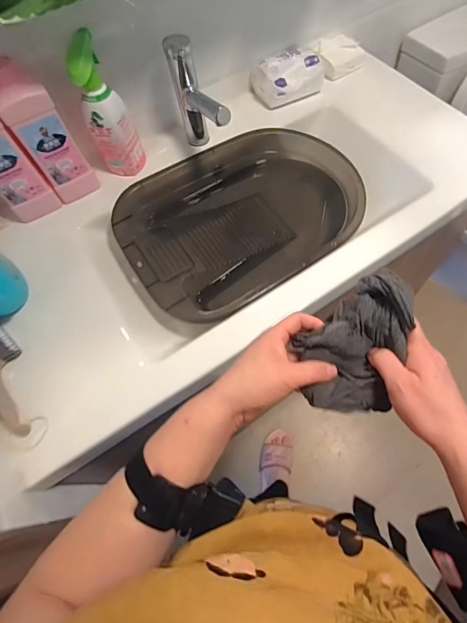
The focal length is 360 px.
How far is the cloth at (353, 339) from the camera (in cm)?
35.7
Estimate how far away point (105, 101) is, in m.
0.60
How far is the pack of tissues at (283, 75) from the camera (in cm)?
80.5
